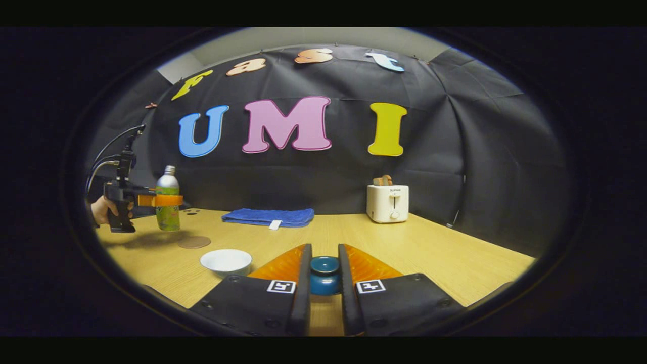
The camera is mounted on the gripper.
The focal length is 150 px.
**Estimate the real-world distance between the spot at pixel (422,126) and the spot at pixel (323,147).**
Looks like 49.3 centimeters.

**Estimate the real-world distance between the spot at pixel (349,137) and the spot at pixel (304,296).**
Looks like 59.3 centimeters.

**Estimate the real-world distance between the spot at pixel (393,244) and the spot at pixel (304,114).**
Looks like 57.3 centimeters.

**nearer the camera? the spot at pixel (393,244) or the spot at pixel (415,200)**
The spot at pixel (393,244) is in front.

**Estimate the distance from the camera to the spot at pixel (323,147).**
Roughly 56.4 centimeters from the viewpoint.

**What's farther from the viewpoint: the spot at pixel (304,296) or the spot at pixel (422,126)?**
The spot at pixel (422,126), I'd say.

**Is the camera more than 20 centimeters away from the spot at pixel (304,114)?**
Yes

